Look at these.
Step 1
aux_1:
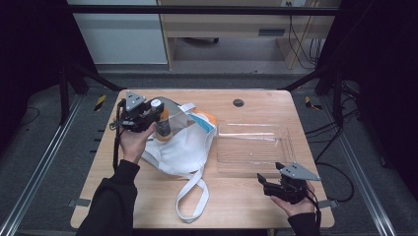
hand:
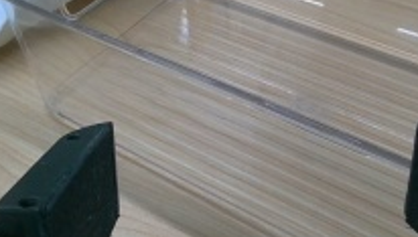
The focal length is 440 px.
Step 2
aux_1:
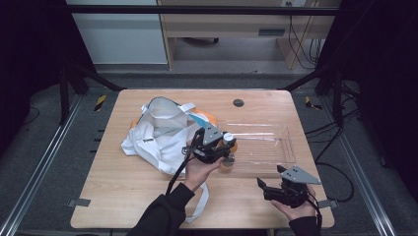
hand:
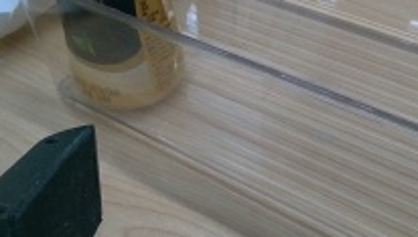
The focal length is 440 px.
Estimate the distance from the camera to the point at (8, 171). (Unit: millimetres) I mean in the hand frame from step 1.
219 millimetres

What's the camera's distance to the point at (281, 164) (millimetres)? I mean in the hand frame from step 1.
220 millimetres

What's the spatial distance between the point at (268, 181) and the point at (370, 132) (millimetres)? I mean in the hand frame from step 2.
62 millimetres

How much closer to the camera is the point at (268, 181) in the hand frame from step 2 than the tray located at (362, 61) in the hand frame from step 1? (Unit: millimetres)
66 millimetres

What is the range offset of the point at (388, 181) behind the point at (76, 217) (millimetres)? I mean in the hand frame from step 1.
136 millimetres

